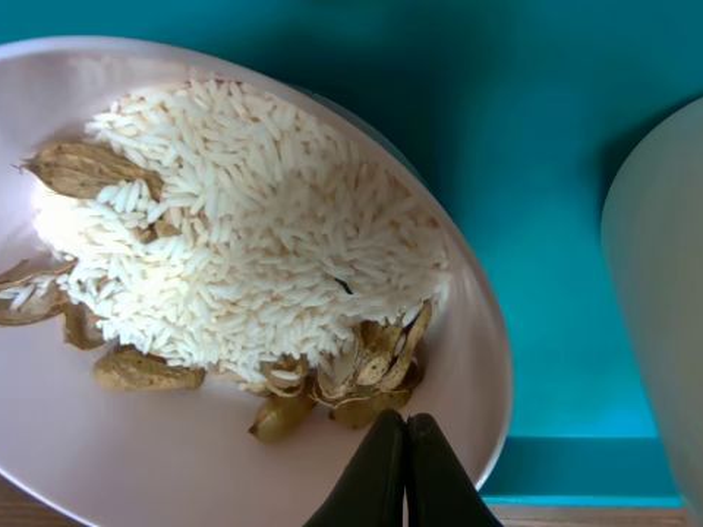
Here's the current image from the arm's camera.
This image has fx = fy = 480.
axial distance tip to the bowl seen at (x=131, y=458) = 2 cm.
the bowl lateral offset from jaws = 7 cm left.
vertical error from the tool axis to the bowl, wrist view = 3 cm down.
